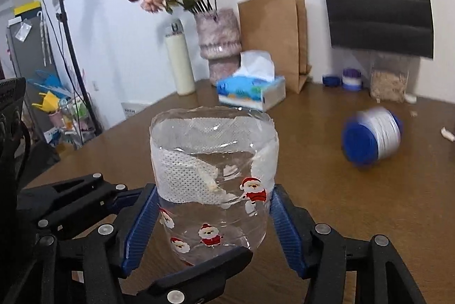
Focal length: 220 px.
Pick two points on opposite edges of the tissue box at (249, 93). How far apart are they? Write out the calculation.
True size ≈ 16.2 cm
Opposite edges: (217, 93), (285, 94)
Apparent size = √((285 − 217)² + (94 − 93)²) = 68 px
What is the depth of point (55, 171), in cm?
38.4
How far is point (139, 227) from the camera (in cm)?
8.5
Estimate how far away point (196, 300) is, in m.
0.07
